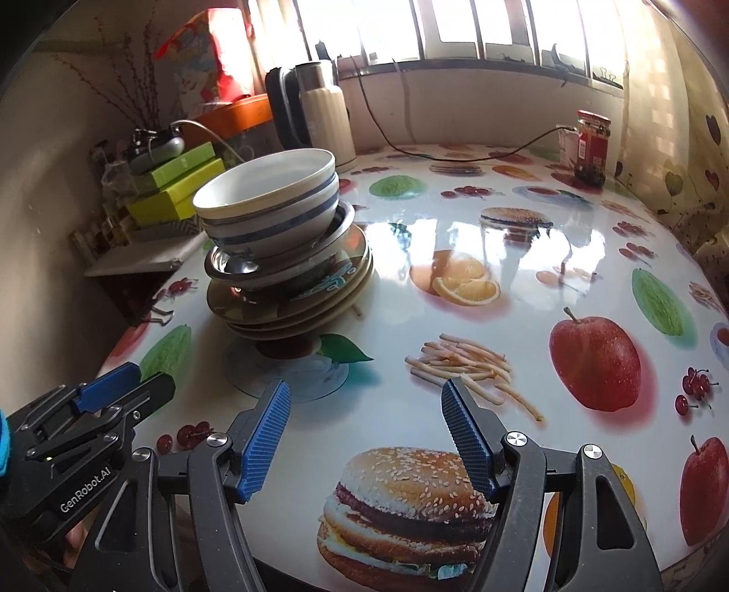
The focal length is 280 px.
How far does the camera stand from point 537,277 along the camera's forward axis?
0.206 meters

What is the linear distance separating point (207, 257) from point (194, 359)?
8.9cm

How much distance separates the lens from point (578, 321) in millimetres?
166

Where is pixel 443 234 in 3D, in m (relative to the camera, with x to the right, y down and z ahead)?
(0.082, -0.077, 0.273)

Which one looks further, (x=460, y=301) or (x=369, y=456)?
(x=460, y=301)

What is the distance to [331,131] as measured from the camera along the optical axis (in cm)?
43.1

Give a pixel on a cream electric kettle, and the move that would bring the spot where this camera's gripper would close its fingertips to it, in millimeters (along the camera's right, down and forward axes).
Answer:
(319, 114), offset (-79, -378, 271)

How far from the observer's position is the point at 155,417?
6.74 inches

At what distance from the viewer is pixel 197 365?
20.5 cm

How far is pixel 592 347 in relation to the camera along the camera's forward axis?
148 mm

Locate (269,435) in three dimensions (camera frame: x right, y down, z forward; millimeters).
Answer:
(-34, 45, 89)

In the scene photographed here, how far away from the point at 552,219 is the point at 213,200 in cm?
35.4

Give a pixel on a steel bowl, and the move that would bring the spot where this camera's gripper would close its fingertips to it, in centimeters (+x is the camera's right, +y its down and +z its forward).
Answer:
(274, 269), offset (-5.8, -6.2, 4.1)

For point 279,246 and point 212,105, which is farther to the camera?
point 212,105

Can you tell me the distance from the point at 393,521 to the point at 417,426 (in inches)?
2.16

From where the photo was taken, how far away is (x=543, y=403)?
13.4 cm

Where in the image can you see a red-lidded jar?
[592,146]

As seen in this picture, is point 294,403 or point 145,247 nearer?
point 294,403

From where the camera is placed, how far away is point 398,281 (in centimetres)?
23.2

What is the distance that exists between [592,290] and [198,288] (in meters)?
0.411
